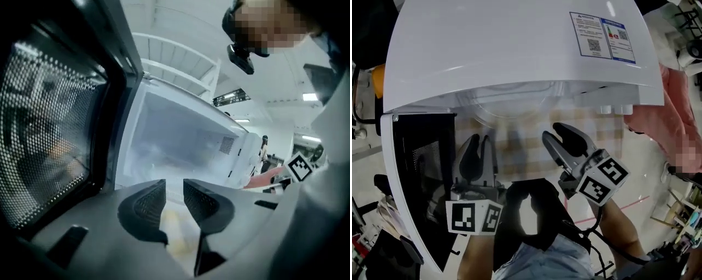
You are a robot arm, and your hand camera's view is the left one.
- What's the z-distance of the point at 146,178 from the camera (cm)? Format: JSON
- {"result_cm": 17.0}
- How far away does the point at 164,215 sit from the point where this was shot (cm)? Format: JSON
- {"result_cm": 13.7}
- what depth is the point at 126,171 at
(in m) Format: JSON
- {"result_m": 0.160}
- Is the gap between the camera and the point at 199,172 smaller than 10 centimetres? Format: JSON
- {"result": false}
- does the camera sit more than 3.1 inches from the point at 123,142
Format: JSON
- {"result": true}
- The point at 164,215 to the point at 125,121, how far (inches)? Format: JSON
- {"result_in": 7.9}
